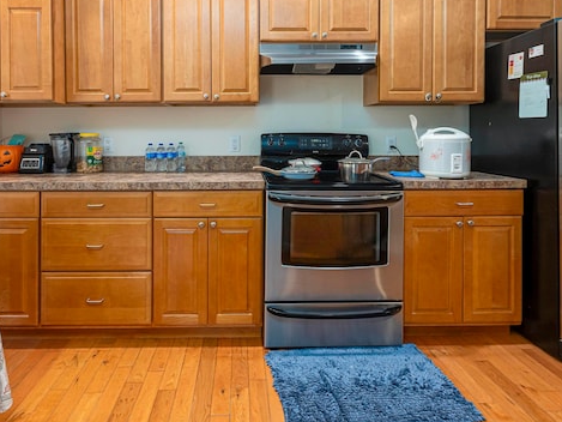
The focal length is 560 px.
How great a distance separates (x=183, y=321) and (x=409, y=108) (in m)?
2.03

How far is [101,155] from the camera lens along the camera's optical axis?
3.60m

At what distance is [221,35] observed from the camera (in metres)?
3.30

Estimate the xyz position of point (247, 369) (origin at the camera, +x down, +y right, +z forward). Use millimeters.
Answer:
(782, -166, 2757)

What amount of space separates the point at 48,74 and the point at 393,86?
6.65 ft

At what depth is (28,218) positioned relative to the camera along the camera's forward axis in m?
2.95

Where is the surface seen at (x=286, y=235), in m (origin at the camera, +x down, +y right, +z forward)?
(0.13, 0.03, 2.98)

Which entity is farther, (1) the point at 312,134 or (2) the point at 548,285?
(1) the point at 312,134

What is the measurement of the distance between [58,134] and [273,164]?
140cm

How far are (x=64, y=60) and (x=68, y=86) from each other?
0.16 meters

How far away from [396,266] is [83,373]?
170 centimetres

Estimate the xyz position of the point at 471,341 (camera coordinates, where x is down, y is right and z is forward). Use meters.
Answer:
(0.73, 1.07, 3.19)

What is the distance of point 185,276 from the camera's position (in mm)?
3037

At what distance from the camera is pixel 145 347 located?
305 cm

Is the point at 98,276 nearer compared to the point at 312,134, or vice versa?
the point at 98,276

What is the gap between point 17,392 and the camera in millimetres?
2446

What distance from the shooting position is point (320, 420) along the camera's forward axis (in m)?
2.23

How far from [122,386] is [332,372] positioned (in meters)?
0.98

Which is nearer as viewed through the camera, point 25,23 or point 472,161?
point 25,23

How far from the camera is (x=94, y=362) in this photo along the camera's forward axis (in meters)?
2.81

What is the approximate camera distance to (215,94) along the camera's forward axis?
333cm
